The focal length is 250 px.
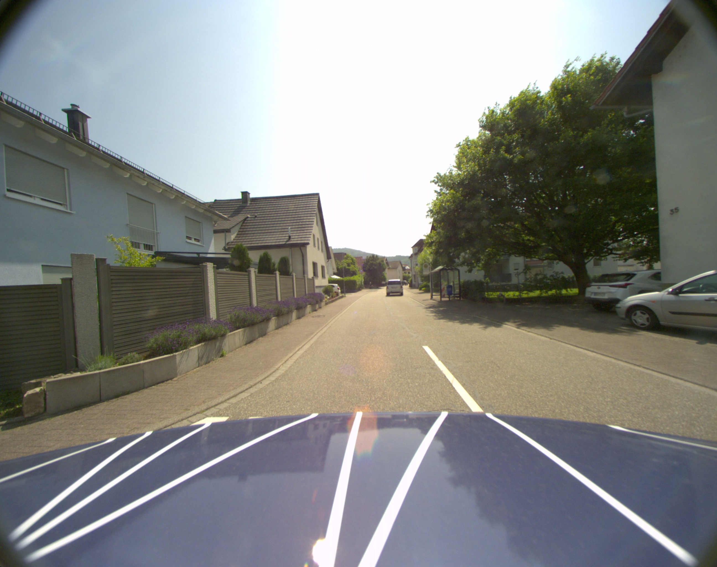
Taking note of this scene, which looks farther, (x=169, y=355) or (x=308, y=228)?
(x=308, y=228)

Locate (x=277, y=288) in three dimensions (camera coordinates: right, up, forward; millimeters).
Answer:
(-3521, -88, 10756)

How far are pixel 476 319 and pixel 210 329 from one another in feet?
30.8

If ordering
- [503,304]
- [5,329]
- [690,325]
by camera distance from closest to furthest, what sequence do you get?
[5,329] < [690,325] < [503,304]

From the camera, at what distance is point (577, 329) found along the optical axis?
7381mm

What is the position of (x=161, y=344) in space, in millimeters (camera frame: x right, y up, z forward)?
(-3513, -1028, 4453)

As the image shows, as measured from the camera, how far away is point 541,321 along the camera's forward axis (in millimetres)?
8747

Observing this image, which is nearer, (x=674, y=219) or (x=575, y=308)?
(x=674, y=219)

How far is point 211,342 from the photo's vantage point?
519 centimetres

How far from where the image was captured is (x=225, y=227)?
61.5 ft

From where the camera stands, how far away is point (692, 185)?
655 cm

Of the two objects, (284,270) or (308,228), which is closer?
(284,270)

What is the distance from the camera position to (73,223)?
7.61 m

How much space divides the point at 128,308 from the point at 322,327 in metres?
6.03

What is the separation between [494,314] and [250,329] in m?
9.85

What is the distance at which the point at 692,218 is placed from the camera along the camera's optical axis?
659 centimetres

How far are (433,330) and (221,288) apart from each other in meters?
6.57

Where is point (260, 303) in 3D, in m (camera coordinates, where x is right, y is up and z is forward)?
(-3.61, -0.60, 9.16)

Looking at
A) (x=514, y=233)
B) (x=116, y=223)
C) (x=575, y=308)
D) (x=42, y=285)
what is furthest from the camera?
(x=514, y=233)

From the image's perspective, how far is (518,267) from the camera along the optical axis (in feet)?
96.7

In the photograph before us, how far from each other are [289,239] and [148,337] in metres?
14.1

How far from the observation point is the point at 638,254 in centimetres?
1683

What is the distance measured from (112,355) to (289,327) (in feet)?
18.8
